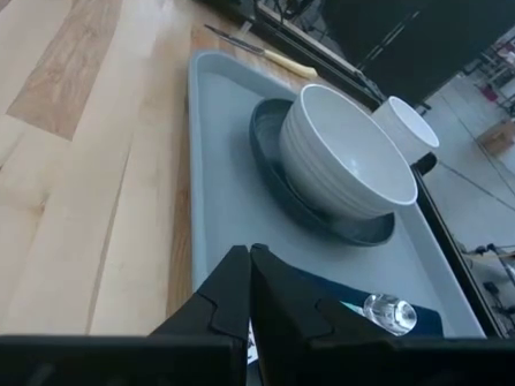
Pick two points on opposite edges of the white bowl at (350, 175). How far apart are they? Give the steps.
Real size ~ 12.7 cm
Opposite edges: (290, 110), (391, 211)
Apparent size = sqrt((391 - 290)**2 + (211 - 110)**2) = 143 px
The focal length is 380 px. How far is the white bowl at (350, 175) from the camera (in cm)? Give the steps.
Distance from the camera = focal length * real size / apparent size = 380 * 12.7 / 143 = 33.7 cm
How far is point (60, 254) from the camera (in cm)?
21.6
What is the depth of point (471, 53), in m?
3.342
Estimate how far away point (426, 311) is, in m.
0.369
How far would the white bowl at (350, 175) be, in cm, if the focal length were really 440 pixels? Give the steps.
Distance from the camera = focal length * real size / apparent size = 440 * 12.7 / 143 = 39.1 cm
